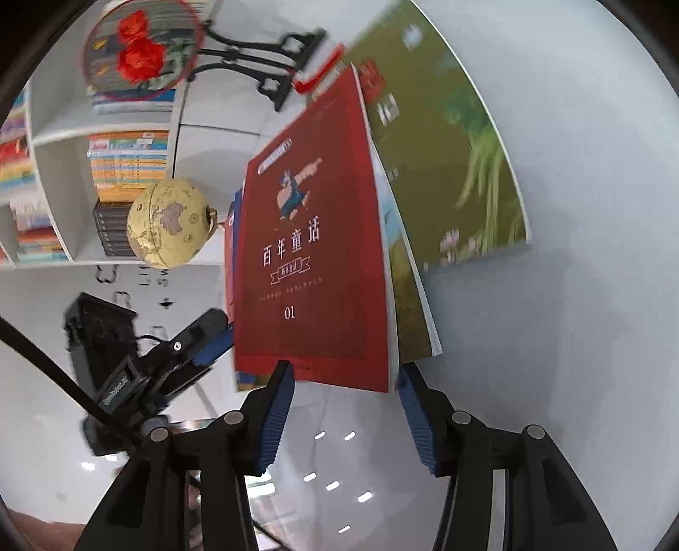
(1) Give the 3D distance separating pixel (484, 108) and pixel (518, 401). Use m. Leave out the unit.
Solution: 0.123
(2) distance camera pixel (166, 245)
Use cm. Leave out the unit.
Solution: 40.9
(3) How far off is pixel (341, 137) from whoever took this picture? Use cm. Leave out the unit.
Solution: 14.5
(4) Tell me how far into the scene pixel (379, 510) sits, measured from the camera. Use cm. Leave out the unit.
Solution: 13.9
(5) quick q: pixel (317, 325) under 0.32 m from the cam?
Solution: yes
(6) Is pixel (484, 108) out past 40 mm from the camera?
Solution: yes
